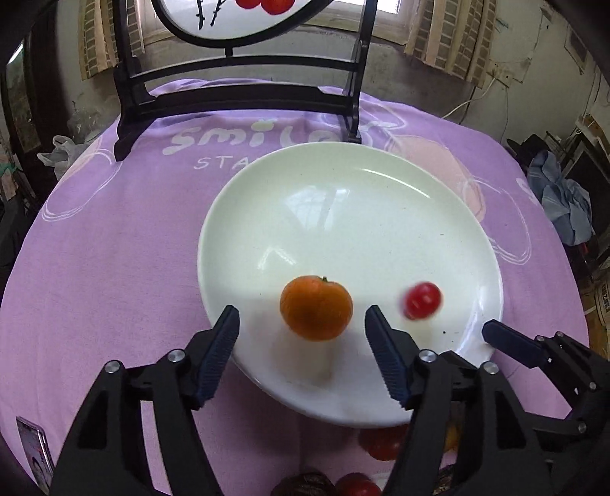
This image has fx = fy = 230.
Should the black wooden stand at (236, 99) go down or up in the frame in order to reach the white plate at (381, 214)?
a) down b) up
a)
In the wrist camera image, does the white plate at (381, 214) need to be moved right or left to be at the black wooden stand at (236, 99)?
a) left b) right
a)
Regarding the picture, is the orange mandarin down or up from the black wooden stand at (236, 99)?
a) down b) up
a)
